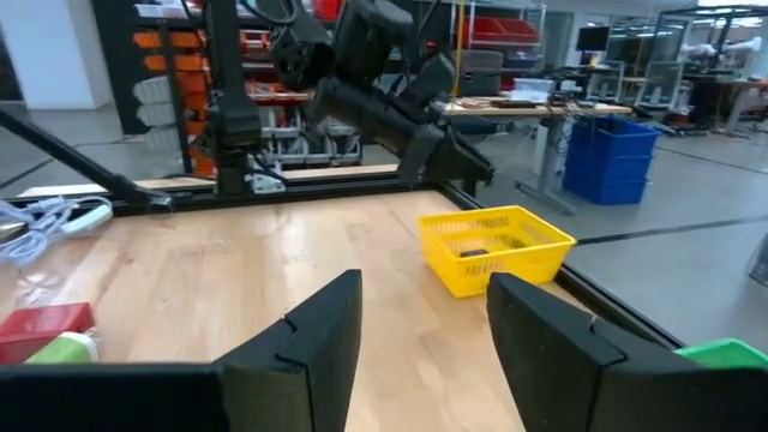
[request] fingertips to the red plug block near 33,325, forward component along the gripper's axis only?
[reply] approximately 17.5 cm
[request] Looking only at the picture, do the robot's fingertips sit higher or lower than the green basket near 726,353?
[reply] higher
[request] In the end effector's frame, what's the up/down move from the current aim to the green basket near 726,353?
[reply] down 13.0 cm
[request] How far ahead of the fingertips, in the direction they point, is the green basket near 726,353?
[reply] approximately 12.5 cm
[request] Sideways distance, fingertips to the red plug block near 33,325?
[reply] left 31.0 cm
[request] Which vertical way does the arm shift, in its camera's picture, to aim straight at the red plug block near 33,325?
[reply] down
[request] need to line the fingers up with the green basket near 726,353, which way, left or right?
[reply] right
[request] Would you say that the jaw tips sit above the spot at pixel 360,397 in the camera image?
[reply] yes
